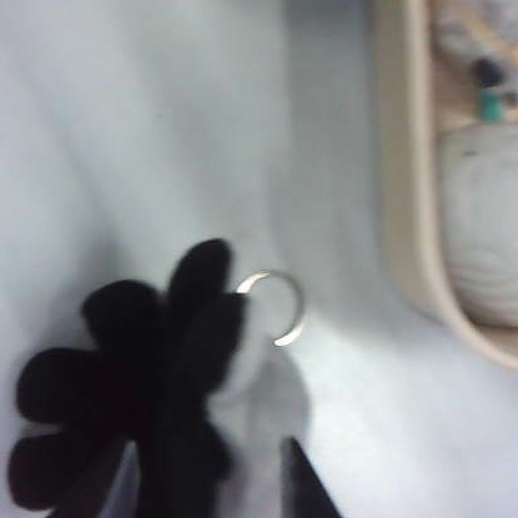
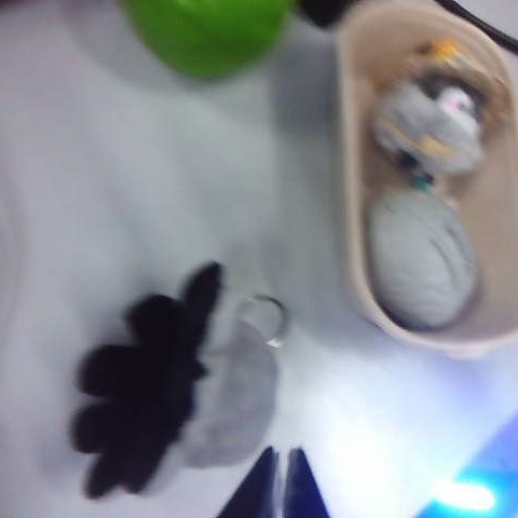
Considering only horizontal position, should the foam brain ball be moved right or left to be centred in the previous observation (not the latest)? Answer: left
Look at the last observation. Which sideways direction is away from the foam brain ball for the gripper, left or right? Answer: left
